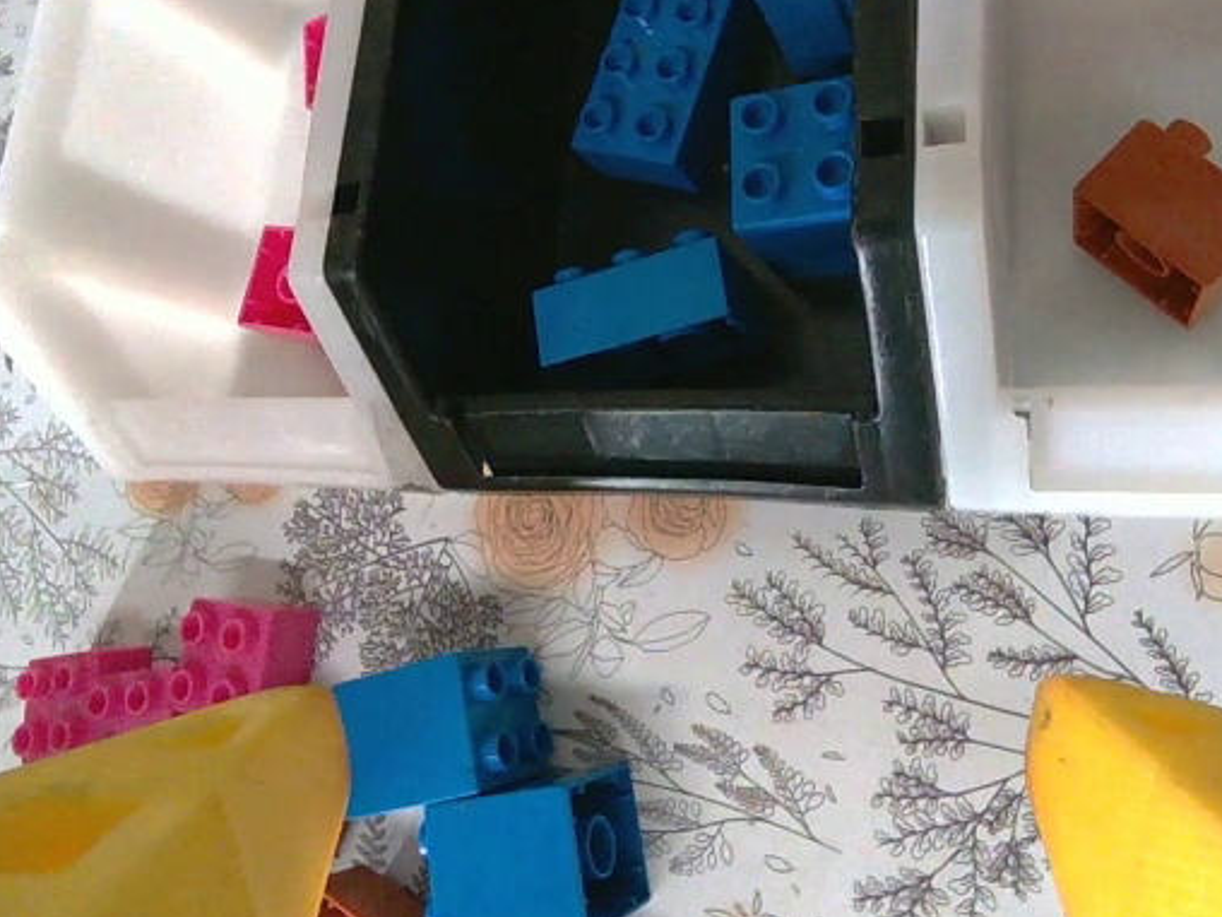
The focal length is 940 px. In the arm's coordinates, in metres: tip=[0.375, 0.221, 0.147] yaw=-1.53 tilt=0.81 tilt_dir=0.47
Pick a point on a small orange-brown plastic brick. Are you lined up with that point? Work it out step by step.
Small orange-brown plastic brick: pixel (1179, 227)
Spot straight below the gripper: (920, 680)
Gap right in the picture: about 0.061 m
Gap up in the picture: about 0.081 m
Picture right, in the arm's axes = (cos(yaw), sin(yaw)) = (cos(-1.53), sin(-1.53)) = (0.041, -0.999)
Picture up, in the arm's axes = (-sin(yaw), cos(yaw)) = (0.999, 0.041)
Move = gap right * picture right + gap up * picture up = 0.061 * (0.041, -0.999) + 0.081 * (0.999, 0.041) = (0.083, -0.058) m
New position = tip + move = (0.375, 0.221) + (0.083, -0.058) = (0.458, 0.163) m
Distance to move = sqrt(0.083^2 + (-0.058)^2) = 0.101 m
Lined up (within 0.02 m)? 0.101 >= 0.02, so no
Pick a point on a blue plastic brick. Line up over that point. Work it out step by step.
Blue plastic brick: pixel (537, 867)
Spot straight below the gripper: (920, 680)
Gap right in the picture: about -0.079 m
Gap up in the picture: about -0.037 m
Picture right, in the arm's axes = (cos(yaw), sin(yaw)) = (cos(-1.53), sin(-1.53)) = (0.041, -0.999)
Picture up, in the arm's axes = (-sin(yaw), cos(yaw)) = (0.999, 0.041)
Move = gap right * picture right + gap up * picture up = -0.079 * (0.041, -0.999) + (-0.037) * (0.999, 0.041) = (-0.040, 0.077) m
New position = tip + move = (0.375, 0.221) + (-0.040, 0.077) = (0.335, 0.298) m
Distance to move = sqrt((-0.040)^2 + 0.077^2) = 0.087 m
Lined up to begin with (within 0.02 m)? 0.087 >= 0.02, so no
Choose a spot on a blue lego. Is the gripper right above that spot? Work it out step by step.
Blue lego: pixel (655, 109)
Spot straight below the gripper: (920, 680)
Gap right in the picture: about -0.047 m
Gap up in the picture: about 0.137 m
Picture right, in the arm's axes = (cos(yaw), sin(yaw)) = (cos(-1.53), sin(-1.53)) = (0.041, -0.999)
Picture up, in the arm's axes = (-sin(yaw), cos(yaw)) = (0.999, 0.041)
Move = gap right * picture right + gap up * picture up = -0.047 * (0.041, -0.999) + 0.137 * (0.999, 0.041) = (0.135, 0.053) m
New position = tip + move = (0.375, 0.221) + (0.135, 0.053) = (0.510, 0.274) m
Distance to move = sqrt(0.135^2 + 0.053^2) = 0.145 m
Lined up (within 0.02 m)? 0.145 >= 0.02, so no
